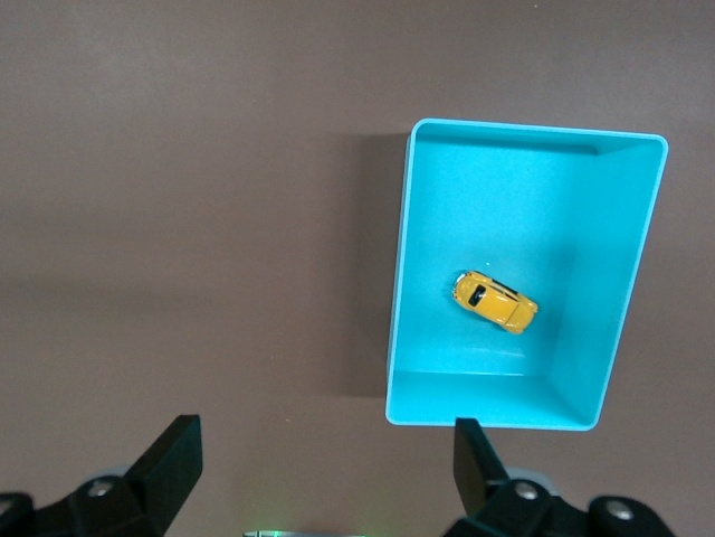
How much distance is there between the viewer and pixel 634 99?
0.479 m

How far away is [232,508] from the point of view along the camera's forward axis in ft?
2.031

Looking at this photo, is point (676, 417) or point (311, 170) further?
point (676, 417)

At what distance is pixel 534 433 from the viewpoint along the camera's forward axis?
23.49 inches

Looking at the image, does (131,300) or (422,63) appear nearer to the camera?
(422,63)

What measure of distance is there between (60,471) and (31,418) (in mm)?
88

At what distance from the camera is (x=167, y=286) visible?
0.526 metres

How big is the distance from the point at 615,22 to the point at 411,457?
580mm

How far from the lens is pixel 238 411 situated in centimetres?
57.5

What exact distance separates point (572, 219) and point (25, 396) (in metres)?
0.733

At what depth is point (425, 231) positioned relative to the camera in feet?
1.697

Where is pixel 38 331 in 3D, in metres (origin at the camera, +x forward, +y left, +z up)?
(0.538, 0.404, -0.077)

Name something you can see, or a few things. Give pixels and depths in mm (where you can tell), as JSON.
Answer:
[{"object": "car", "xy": [494, 302], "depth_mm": 504}, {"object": "bin", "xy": [396, 337]}]

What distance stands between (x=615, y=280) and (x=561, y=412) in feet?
0.546

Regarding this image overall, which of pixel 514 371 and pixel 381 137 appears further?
pixel 514 371

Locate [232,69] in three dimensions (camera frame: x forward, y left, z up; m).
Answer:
(0.462, 0.137, 0.215)

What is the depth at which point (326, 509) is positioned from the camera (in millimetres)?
623

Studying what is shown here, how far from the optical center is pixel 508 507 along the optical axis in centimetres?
9.8
